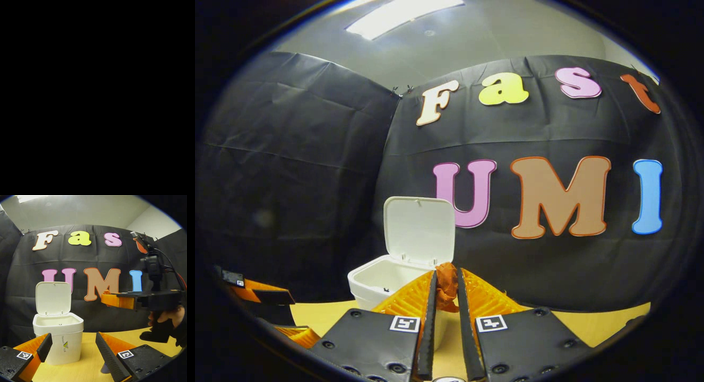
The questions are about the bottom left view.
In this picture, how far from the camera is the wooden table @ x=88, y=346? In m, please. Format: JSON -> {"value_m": 0.472}
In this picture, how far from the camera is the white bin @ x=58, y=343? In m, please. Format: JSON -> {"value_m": 0.249}
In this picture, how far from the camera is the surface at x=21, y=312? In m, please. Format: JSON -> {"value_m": 0.609}
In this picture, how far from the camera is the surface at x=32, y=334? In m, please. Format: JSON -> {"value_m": 0.623}
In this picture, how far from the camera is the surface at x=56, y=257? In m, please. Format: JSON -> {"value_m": 0.713}
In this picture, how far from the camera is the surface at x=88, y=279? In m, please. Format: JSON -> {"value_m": 0.707}
